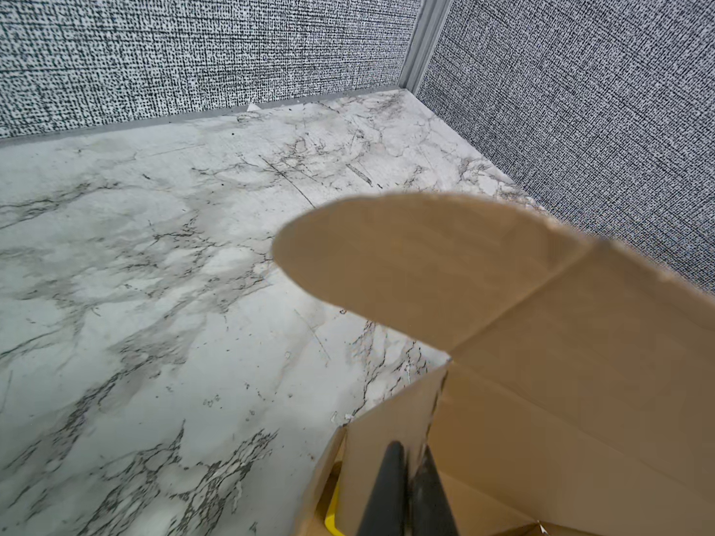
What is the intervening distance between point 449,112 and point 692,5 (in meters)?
0.391

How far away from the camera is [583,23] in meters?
0.482

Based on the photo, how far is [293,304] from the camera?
0.303 m

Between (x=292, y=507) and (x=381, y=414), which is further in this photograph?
(x=292, y=507)

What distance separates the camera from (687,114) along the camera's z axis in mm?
432

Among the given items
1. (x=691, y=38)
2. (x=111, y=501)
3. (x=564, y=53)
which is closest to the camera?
(x=111, y=501)

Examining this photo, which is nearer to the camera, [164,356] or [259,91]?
[164,356]

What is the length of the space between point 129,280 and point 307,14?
1.331ft

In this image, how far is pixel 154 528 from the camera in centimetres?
19.7

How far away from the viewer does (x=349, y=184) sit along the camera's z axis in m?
0.428

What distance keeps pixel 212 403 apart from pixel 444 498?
0.700 ft

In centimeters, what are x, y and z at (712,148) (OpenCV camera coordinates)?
(53.9, -17.2, 42.4)

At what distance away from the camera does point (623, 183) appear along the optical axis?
0.516 meters

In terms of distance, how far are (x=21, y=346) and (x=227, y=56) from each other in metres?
0.358

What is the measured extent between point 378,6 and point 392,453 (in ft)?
2.125

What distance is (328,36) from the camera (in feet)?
1.709

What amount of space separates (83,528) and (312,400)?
132mm

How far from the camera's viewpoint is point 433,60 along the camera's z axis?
0.668 meters

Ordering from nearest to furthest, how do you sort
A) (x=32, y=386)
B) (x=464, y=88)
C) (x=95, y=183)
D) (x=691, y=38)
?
1. (x=32, y=386)
2. (x=95, y=183)
3. (x=691, y=38)
4. (x=464, y=88)

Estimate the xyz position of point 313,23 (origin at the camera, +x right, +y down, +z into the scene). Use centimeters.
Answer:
(-5.8, -32.8, 49.1)

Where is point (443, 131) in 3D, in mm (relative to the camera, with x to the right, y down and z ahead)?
(168, -241, 605)

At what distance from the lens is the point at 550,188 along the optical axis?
23.66 inches
